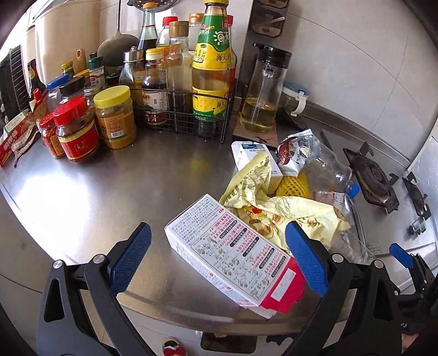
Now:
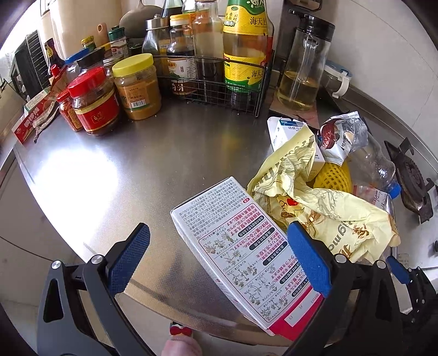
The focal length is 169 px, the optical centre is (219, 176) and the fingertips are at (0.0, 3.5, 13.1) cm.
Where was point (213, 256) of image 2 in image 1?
[204, 255]
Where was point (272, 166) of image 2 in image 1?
[238, 184]
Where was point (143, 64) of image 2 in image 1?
[122, 97]
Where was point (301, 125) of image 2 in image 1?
[260, 146]
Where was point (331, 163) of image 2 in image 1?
[288, 175]
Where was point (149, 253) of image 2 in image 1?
[141, 267]
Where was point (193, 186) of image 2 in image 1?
[170, 208]
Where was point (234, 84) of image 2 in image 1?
[201, 115]
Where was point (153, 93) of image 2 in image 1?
[130, 124]
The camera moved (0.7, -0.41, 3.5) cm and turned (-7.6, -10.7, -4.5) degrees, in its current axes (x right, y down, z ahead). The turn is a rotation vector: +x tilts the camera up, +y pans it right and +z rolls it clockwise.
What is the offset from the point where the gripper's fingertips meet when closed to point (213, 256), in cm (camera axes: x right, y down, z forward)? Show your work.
In image 1: (204, 255)
Lens distortion: small
With the camera's turn undone = (204, 255) rotated by (7.6, 10.7, 4.5) degrees = (231, 229)
Parallax in y = 229 - 256 = -27 px
Pixels from centre = 229 - 176 = 53 px
Depth = (focal length * move down - pixels from centre * move ahead) / parallax = (169 * (-0.41) - 53 * 3.5) / (-27) = (-69.29 - 185.5) / (-27) = -254.79 / (-27) = 9.4 cm
Right of the camera ≈ -0.3 cm
Down from the camera ≈ 4.9 cm
Offset = (right, down, depth) - fingertips = (-0.3, 4.9, 9.4) - (0.0, 3.5, 13.1) = (-0.3, 1.4, -3.7) cm
Between the fingers? maybe
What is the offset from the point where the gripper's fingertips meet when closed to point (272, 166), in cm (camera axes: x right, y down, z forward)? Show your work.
In image 1: (238, 184)
Lens distortion: small
With the camera's turn undone = (238, 184) rotated by (7.6, 10.7, 4.5) degrees = (271, 164)
Parallax in y = 164 - 166 = -2 px, too small to triangulate
Depth by eye ≈ 15.5 cm
Right of the camera ≈ 5.1 cm
Down from the camera ≈ -0.9 cm
Offset = (right, down, depth) - fingertips = (5.1, -0.9, 15.5) - (0.0, 3.5, 13.1) = (5.1, -4.4, 2.4) cm
Between the fingers? no
